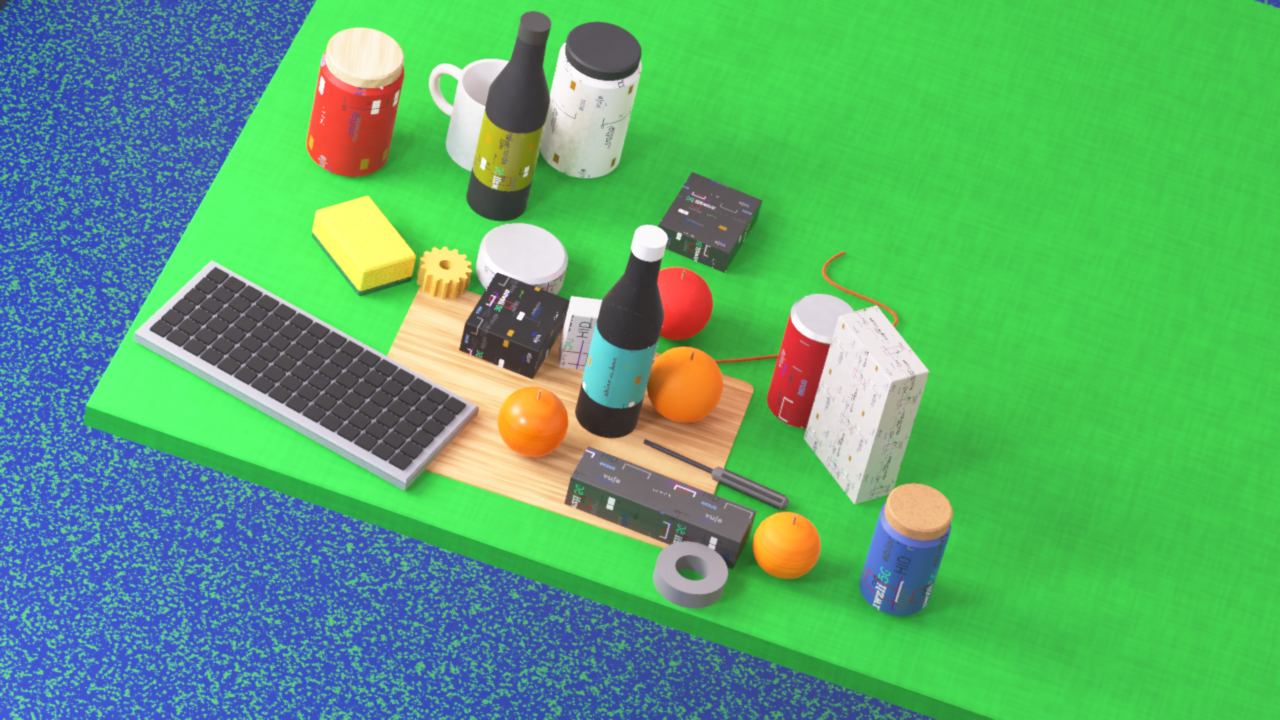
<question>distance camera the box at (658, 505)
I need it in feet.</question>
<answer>15.6</answer>
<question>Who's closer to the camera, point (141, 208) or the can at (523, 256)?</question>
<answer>can at (523, 256)</answer>
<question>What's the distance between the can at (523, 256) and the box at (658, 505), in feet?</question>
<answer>1.1</answer>
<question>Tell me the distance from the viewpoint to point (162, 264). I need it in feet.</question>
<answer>20.0</answer>
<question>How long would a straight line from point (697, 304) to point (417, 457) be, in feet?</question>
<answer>1.1</answer>
